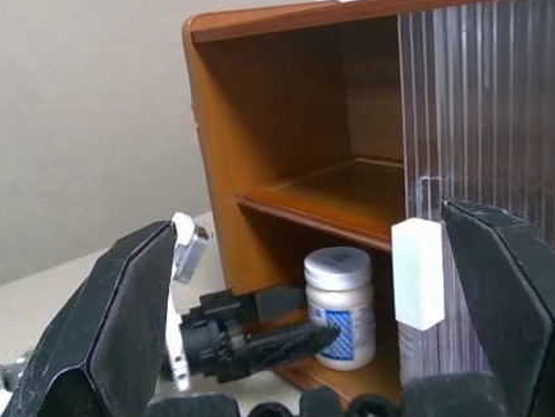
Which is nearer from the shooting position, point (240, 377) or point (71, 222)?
point (240, 377)

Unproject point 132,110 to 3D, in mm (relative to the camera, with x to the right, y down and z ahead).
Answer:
(-232, -156, 792)

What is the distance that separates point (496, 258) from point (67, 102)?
0.756 meters

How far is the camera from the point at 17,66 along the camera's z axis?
68.6 cm

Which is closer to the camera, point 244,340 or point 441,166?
point 441,166

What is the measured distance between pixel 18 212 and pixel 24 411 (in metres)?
0.751

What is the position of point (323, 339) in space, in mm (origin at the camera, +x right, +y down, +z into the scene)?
(33, 94, 369)

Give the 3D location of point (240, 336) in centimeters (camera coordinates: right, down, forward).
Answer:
(-2.6, 9.0, 35.8)

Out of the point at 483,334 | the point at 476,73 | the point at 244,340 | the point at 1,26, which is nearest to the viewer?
the point at 483,334

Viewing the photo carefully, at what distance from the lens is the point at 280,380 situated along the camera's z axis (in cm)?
40.3

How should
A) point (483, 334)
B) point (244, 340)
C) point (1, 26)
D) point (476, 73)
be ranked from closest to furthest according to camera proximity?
point (483, 334)
point (476, 73)
point (244, 340)
point (1, 26)

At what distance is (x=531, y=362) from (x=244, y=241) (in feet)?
1.208

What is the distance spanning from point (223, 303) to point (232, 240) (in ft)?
0.226

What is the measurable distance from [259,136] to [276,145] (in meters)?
0.020

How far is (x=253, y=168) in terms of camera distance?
436 millimetres

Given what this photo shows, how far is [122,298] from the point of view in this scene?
80 mm

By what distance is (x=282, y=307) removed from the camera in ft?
1.294

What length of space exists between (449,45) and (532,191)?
0.245 feet

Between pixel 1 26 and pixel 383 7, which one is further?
pixel 1 26

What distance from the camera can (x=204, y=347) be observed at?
0.350 m

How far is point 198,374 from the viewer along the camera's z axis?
0.357 m

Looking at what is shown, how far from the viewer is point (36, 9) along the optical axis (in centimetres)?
68.4

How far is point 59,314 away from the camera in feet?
0.253
